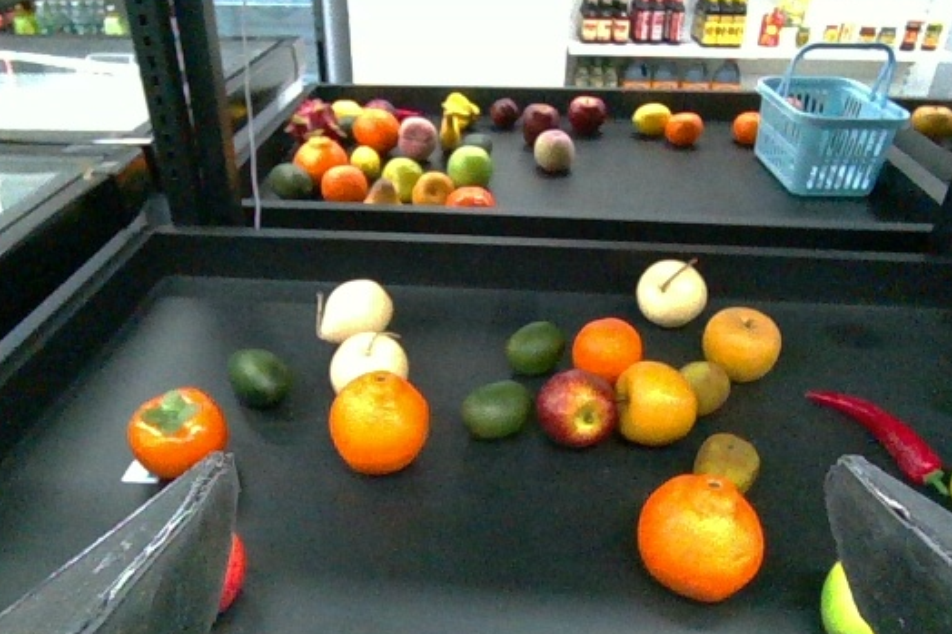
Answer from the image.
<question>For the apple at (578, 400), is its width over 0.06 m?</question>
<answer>yes</answer>
